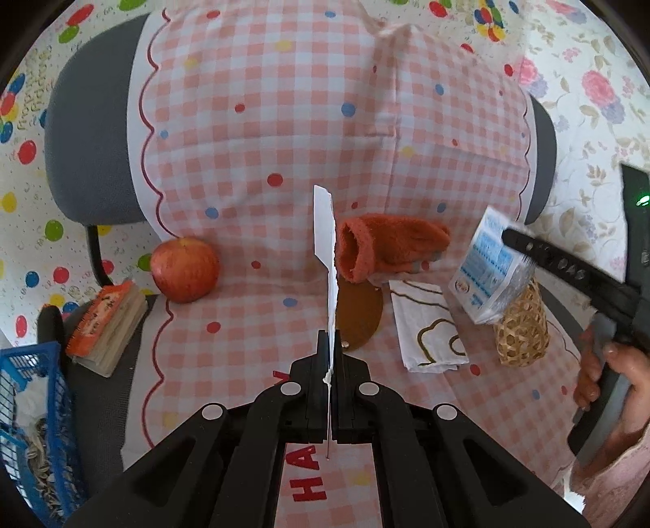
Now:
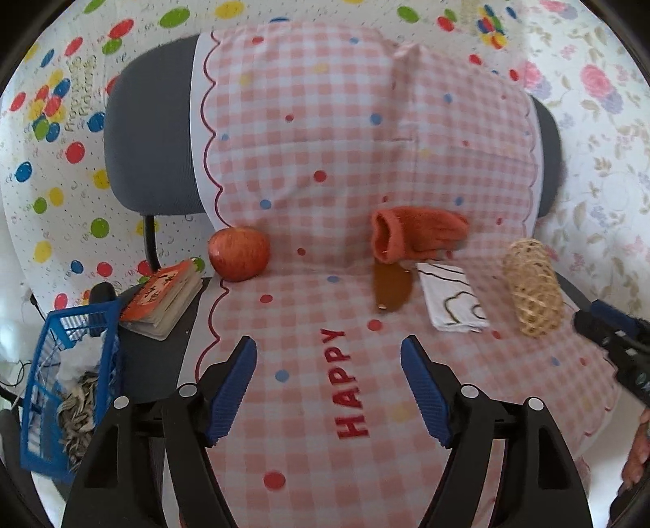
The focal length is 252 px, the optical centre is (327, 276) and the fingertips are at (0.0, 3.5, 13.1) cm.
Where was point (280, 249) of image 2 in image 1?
[232, 262]
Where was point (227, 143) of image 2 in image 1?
[166, 141]
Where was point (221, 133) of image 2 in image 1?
[160, 130]
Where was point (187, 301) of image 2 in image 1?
[129, 330]
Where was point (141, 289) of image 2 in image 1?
[86, 314]
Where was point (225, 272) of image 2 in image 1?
[169, 294]
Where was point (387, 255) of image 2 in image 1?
[354, 274]
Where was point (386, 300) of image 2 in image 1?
[349, 335]
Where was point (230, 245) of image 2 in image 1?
[171, 265]
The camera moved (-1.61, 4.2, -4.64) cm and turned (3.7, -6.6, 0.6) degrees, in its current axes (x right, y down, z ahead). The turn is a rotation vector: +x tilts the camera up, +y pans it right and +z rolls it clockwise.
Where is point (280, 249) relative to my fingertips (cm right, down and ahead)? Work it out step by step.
In image 1: (232, 262)
Lens distortion: small
Corrected for the turn = (232, 262) rotated by (-3.7, 6.6, -0.6) degrees = (264, 279)
Parallax in y = 279 - 249 = 30 px
Pixels from centre = 279 - 276 = 3 px
Depth = (focal length * move down - pixels from centre * move ahead) / parallax = (252 * 4.2 - 3 * (-4.64)) / 30 = (1058.4 - (-13.92)) / 30 = 1072.32 / 30 = 35.7 cm
Right of the camera = (x - centre x) * depth / focal length = (280 - 327) * 35.7 / 252 = -6.7 cm
Down from the camera = (y - centre y) * depth / focal length = (249 - 276) * 35.7 / 252 = -3.8 cm
From the fingertips = (right, down, depth) - fingertips = (-6.7, -3.8, 35.7) - (0.0, 3.5, 13.1) = (-6.7, -7.3, 22.6) cm
Between the fingers? no
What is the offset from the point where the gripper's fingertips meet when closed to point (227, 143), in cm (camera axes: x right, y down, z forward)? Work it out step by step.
In image 1: (166, 141)
Lens distortion: too large to triangulate
Depth by eye ~ 25.1 cm
Right of the camera ~ -11.9 cm
Down from the camera ~ -15.9 cm
From the fingertips = (right, down, depth) - fingertips = (-11.9, -15.9, 25.1) - (0.0, 3.5, 13.1) = (-11.9, -19.4, 12.0) cm
Between the fingers? no
